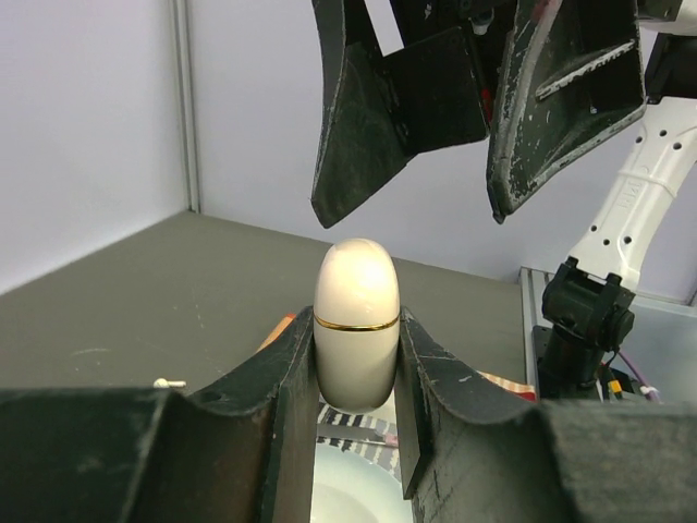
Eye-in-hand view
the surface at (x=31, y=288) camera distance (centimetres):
60.7
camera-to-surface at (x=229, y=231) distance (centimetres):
85.8
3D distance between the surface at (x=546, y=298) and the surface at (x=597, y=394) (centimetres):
13.9
